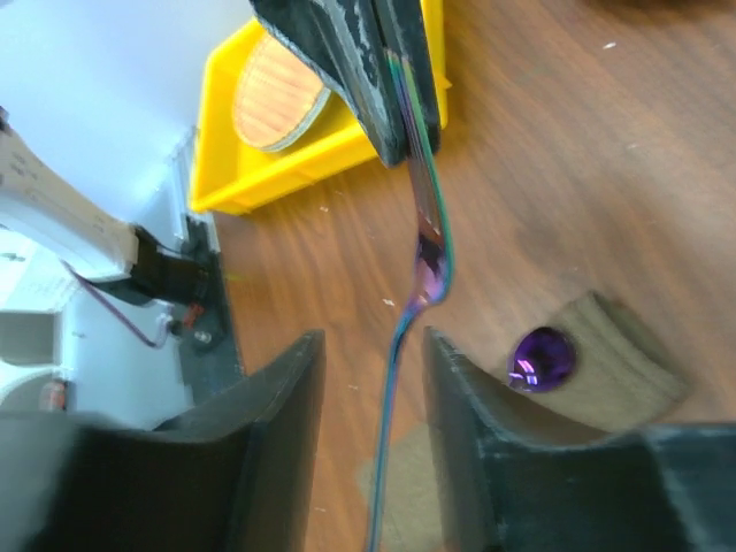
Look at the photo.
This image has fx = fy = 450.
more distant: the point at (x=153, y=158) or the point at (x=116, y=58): the point at (x=153, y=158)
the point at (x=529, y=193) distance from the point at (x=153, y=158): 68 centimeters
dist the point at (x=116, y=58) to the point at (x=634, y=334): 72 centimeters
